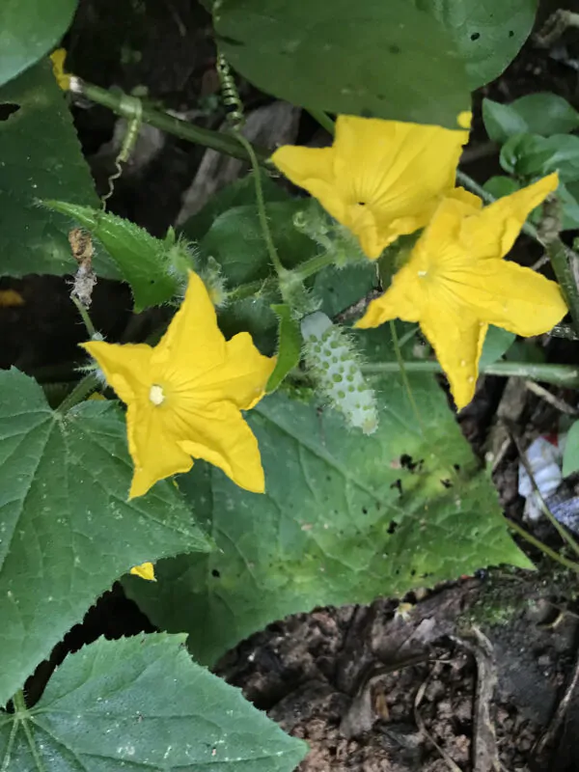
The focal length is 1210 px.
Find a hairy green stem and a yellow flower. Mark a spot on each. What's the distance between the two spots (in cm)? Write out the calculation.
Hairy green stem: at (165, 121), depth ≈ 29.5 cm
Yellow flower: at (470, 284), depth ≈ 25.3 cm
Difference across the image ≈ 8.1 cm
Depth difference = 29.5 − 25.3 = 4.2 cm
Total distance = √(difference across the image² + depth difference²) = √(8.1² + 4.2²) = 9.1 cm
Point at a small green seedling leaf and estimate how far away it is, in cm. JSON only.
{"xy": [128, 252], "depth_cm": 25.3}
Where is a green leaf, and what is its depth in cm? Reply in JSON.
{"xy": [333, 516], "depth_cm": 33.0}
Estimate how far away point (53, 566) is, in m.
0.26
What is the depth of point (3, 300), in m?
0.34
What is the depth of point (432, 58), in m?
0.23
